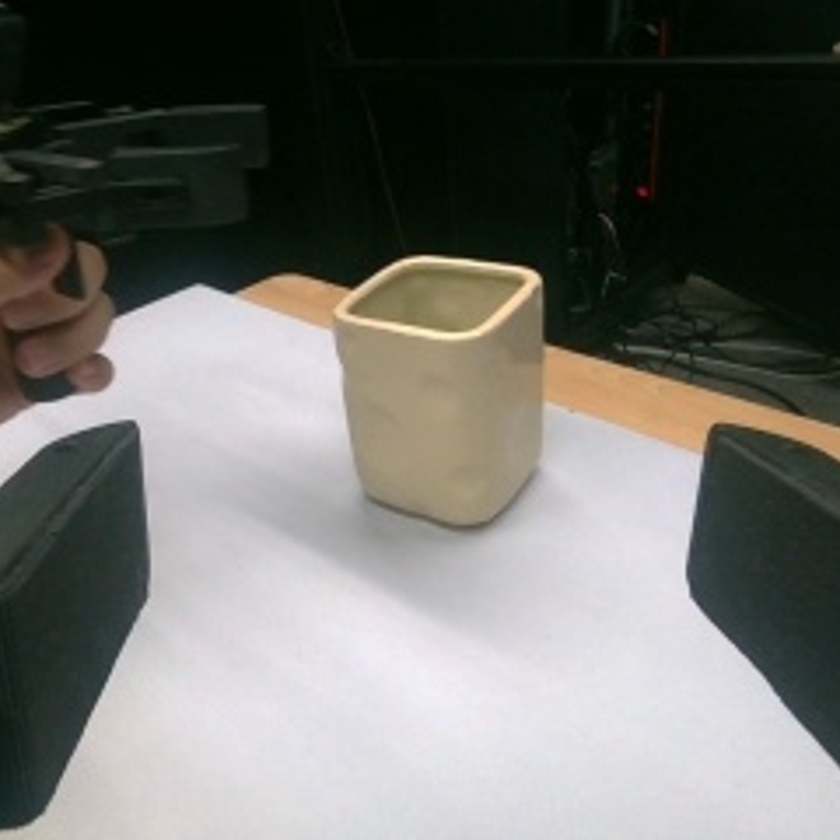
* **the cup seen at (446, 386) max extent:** 134 millimeters
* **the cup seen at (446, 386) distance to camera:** 326 millimeters
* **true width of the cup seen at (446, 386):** 94 millimeters
